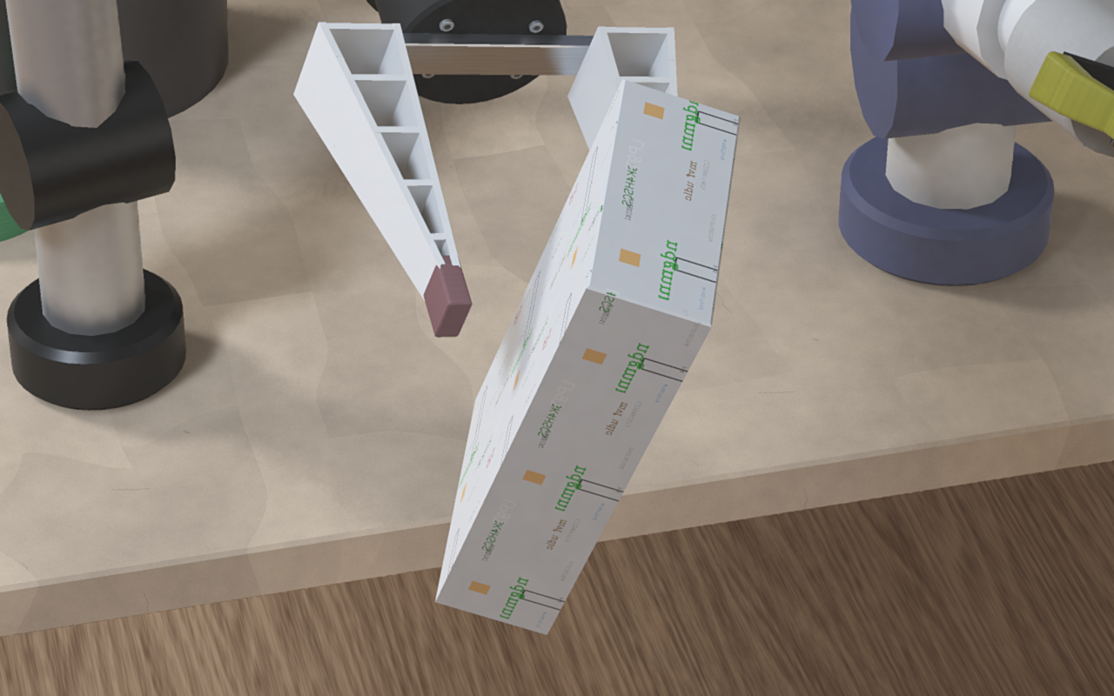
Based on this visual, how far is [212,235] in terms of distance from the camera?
5.592 feet

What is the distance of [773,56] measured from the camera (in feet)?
6.102

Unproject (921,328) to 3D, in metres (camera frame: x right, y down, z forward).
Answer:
(0.186, -0.010, 1.639)

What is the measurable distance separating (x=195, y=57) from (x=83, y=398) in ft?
0.971

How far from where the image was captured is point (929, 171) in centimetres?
165.7

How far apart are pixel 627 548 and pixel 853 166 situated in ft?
2.690

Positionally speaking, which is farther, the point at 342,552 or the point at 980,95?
the point at 980,95

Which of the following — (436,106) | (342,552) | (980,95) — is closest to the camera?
(342,552)

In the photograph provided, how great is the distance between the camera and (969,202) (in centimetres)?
166.4

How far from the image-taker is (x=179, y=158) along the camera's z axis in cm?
176.6

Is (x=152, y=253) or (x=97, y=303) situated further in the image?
(x=152, y=253)

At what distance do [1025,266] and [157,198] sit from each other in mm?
464

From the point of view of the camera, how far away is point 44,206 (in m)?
1.505

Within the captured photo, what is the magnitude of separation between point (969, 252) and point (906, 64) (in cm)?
11.4

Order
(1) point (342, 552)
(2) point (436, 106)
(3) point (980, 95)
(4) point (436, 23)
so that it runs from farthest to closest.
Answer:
(2) point (436, 106)
(3) point (980, 95)
(1) point (342, 552)
(4) point (436, 23)

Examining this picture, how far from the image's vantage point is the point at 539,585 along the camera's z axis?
108.6 centimetres

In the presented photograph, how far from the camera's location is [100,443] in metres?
1.556

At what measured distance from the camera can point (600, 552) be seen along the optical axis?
2.468 metres

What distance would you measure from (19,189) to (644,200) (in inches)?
23.09

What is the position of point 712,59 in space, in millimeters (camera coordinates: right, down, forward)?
(90, -167, 1857)

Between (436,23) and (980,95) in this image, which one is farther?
(980,95)

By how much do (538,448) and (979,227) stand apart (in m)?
0.666

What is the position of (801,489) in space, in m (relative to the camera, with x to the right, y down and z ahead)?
(0.118, 0.068, 1.555)
